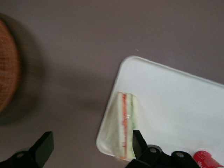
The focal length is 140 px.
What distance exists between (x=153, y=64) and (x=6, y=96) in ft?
1.13

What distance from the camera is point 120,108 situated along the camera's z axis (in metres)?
0.31

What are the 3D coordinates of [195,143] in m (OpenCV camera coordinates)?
(0.219, 0.154, 0.356)

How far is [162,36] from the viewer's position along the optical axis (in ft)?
1.08

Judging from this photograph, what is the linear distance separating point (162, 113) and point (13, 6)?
45.4 centimetres

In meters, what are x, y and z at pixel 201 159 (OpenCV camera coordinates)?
(0.220, 0.184, 0.336)

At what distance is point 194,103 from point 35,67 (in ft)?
1.37

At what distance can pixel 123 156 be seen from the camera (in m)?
0.25

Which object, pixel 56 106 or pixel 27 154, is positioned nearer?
pixel 27 154

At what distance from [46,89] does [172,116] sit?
333mm

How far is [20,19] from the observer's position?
33.4 cm

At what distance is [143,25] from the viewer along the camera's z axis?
329 mm

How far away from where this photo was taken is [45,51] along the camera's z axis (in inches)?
13.44

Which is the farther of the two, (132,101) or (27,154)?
(132,101)

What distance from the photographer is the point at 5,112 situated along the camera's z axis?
0.36 m

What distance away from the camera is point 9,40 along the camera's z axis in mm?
287

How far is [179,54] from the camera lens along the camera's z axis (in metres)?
0.33

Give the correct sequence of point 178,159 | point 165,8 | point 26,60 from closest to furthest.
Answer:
1. point 178,159
2. point 165,8
3. point 26,60

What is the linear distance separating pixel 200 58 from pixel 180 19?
0.11 m

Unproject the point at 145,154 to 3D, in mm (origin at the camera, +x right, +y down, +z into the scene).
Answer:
(24, 51, 100)

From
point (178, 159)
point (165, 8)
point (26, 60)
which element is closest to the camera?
point (178, 159)

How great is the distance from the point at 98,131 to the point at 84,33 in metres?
0.25
